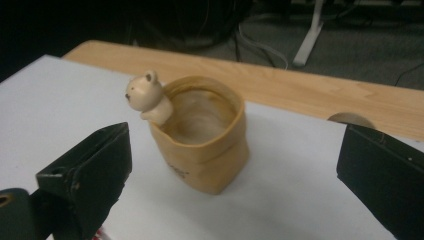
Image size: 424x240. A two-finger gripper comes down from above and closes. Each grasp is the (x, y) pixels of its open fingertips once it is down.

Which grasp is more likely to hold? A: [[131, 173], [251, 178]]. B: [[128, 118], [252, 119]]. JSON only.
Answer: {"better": "B", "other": "slips"}

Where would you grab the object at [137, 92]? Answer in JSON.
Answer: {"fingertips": [[128, 124], [234, 77]]}

